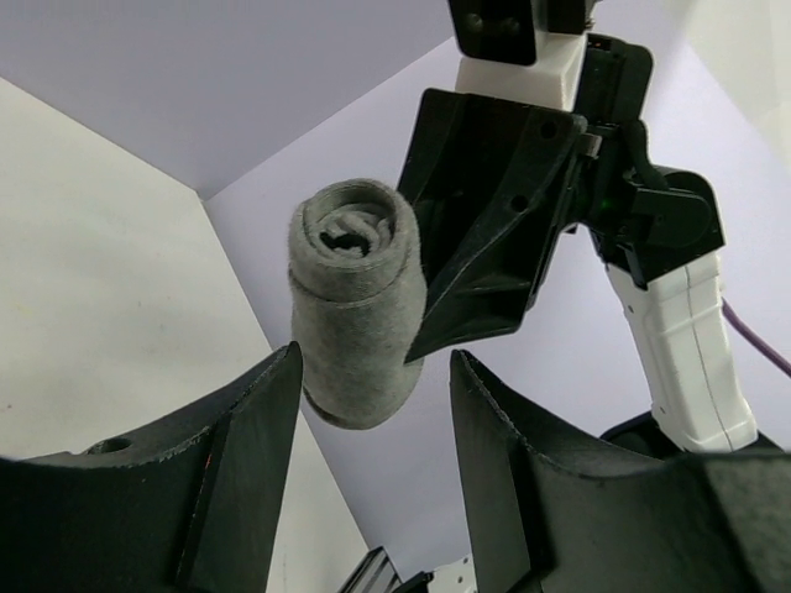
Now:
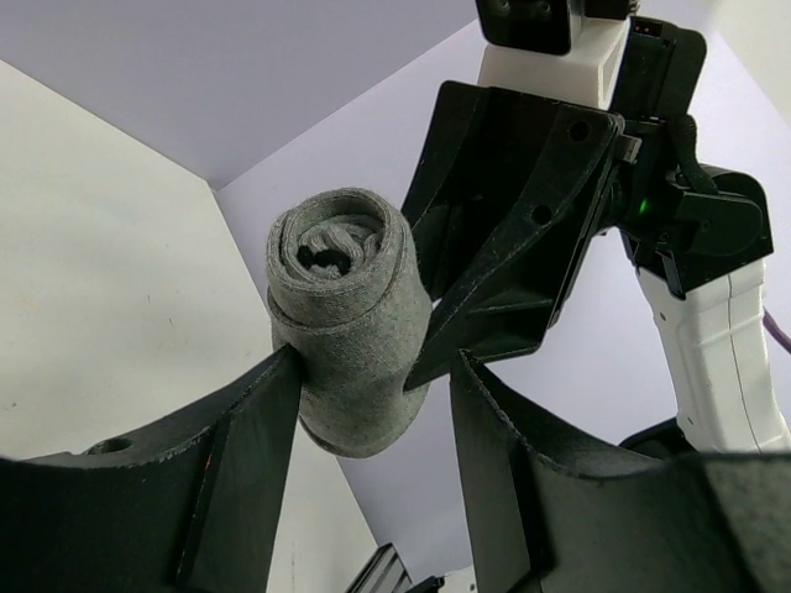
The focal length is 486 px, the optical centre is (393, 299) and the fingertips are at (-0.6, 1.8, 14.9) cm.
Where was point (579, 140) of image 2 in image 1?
[548, 137]
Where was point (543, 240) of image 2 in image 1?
[520, 226]
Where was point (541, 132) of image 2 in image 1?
[514, 132]
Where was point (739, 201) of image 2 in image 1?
[688, 197]
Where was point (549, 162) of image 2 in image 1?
[523, 157]
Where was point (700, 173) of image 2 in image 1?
[652, 172]
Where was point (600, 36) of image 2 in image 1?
[561, 49]
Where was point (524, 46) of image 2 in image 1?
[495, 58]
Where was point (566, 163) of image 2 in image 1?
[538, 157]
